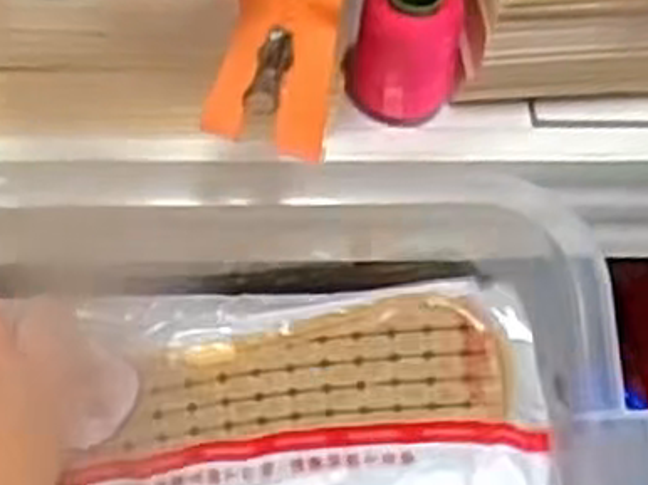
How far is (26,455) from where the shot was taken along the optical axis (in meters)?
0.400

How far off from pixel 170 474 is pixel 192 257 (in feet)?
0.318

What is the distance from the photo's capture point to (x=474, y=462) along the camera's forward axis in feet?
1.546

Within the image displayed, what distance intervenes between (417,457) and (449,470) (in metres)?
0.013

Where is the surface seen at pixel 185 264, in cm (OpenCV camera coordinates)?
(-6.0, 0.9, 53.0)

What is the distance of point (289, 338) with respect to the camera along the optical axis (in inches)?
18.73

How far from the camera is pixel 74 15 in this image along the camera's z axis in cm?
39.2

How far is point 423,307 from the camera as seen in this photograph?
1.541 ft

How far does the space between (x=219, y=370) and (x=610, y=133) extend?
0.184m

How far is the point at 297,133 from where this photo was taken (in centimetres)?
36.4

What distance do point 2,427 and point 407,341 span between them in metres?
0.158

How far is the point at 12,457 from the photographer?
39.3cm

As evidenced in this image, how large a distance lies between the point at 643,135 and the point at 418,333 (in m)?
0.123

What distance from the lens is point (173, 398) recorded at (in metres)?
0.473

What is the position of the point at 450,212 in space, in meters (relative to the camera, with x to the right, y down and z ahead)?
(0.052, -0.013, 0.517)

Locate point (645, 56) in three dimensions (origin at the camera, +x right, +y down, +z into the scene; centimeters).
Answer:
(11.1, -6.5, 43.6)

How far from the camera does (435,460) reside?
0.477m

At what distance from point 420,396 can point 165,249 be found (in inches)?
5.20
